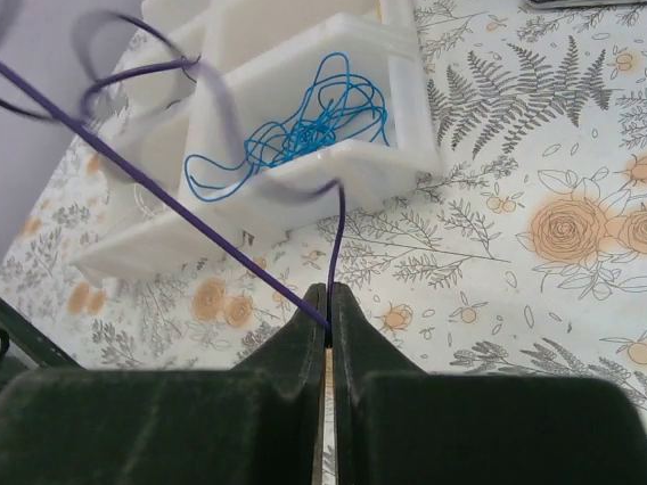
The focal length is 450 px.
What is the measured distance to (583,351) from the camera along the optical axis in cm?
23.1

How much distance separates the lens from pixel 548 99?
298 mm

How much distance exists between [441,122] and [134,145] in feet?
0.934

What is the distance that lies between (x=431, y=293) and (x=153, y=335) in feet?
0.885

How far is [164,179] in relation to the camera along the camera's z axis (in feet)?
1.555

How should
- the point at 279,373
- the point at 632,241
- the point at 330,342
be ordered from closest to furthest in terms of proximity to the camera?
the point at 279,373 → the point at 330,342 → the point at 632,241

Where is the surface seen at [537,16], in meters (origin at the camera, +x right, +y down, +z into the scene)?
(0.162, -0.172, 0.331)

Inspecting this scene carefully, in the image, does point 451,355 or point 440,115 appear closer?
point 451,355

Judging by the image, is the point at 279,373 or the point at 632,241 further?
the point at 632,241

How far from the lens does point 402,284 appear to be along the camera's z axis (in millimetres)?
304

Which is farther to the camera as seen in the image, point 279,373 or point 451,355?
point 451,355

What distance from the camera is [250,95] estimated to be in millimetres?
375

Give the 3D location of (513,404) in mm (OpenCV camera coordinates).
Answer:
(14, 12, 32)

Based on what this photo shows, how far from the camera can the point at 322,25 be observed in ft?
1.100

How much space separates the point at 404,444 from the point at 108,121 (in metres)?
0.744

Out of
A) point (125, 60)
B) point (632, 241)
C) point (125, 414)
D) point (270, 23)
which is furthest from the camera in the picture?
point (125, 60)

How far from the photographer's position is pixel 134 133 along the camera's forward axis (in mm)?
429

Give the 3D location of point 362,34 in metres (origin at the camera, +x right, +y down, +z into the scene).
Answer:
(0.029, -0.154, 0.328)

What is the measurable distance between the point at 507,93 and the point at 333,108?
139 millimetres

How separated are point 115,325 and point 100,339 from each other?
0.024 m

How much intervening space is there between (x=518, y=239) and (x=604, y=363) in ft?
0.275

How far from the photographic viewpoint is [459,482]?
0.029 metres

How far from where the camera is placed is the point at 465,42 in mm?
358
